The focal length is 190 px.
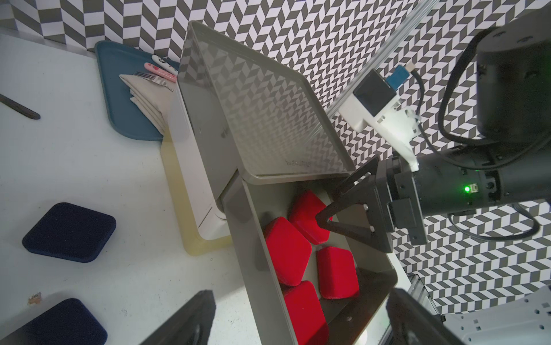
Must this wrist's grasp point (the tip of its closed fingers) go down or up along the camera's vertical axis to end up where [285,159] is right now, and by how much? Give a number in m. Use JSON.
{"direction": "up", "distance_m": 0.077}

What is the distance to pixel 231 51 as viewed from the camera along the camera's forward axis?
0.248 metres

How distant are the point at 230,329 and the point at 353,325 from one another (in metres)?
0.189

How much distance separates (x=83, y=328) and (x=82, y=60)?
0.399 metres

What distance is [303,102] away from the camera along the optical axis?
327 millimetres

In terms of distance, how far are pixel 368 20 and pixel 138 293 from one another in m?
0.822

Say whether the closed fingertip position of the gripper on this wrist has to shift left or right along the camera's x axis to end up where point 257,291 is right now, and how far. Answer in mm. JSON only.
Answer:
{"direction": "left", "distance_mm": 30}

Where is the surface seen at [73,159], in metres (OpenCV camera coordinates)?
(-0.301, -0.033, 0.267)

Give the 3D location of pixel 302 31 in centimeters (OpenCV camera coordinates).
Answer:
(3.0, -39.2, 52.9)

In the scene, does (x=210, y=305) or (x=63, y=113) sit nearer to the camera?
(x=210, y=305)

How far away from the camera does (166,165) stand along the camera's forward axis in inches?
13.01

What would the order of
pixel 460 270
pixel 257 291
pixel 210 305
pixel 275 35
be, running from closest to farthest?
pixel 210 305, pixel 257 291, pixel 275 35, pixel 460 270

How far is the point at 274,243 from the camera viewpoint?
0.203m

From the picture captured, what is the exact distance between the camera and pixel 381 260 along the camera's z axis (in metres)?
0.284

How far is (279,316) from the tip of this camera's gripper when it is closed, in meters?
0.078

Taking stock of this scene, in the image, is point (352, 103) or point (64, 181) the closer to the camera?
point (352, 103)

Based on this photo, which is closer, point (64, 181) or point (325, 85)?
point (64, 181)

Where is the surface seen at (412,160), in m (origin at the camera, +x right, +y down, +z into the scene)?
(0.112, -0.021, 0.179)

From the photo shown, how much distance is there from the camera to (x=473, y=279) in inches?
24.83

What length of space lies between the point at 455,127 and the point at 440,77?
0.161 m

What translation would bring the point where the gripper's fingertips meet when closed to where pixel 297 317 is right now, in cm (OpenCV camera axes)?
(0.5, 6.7, 8.7)

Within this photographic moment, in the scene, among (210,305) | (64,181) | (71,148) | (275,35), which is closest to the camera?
(210,305)

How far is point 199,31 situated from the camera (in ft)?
0.720

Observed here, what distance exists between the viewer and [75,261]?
224mm

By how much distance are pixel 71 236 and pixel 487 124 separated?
42.5cm

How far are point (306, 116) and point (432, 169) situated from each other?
192 millimetres

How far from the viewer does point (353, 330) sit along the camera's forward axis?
20.5cm
